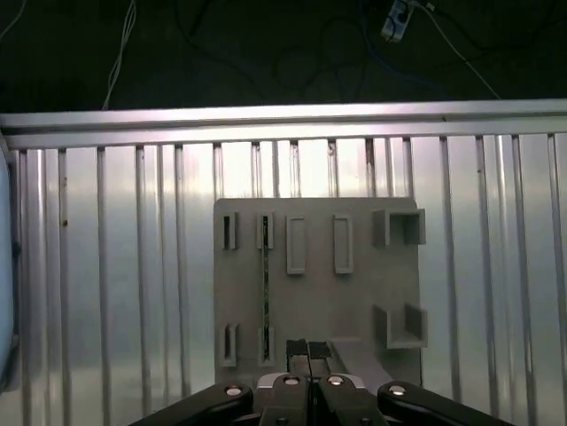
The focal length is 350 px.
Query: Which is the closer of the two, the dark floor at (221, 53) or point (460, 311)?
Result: point (460, 311)
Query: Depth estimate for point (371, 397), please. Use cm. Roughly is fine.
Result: 11 centimetres
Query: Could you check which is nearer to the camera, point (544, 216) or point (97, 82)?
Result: point (544, 216)
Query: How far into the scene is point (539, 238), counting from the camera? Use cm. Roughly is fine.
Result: 37 centimetres
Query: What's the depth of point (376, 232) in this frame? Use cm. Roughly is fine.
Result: 35 centimetres
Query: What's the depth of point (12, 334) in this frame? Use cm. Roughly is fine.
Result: 33 centimetres
